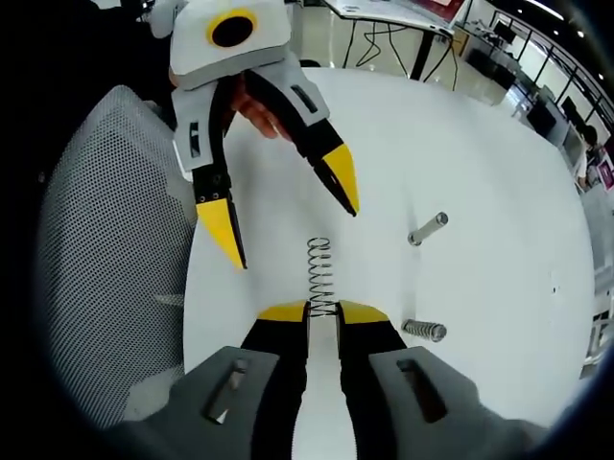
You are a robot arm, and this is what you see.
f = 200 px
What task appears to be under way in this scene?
Grippers appear to be handling small springs and pins, possibly to fit a spring onto a pin.
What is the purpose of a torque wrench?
A torque wrench is used to tighten a fastener to a specified torque.
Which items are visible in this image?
Two grippers with yellow tips, a coil spring, a bare metal pin, a pin with a spring around it, a white table, a grey mesh surface and part of a hand are visible.
Camera distance of the bare pin at <428, 228>? Roughly is fine.
Looking through the camera, the bare pin at <428, 228> is about 0.17 m away.
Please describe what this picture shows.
A fisheye view shows a gripper with yellow-tipped jaws at a coil spring on a white table, with a second similar gripper and small metal parts nearby and an office-like room in the background.
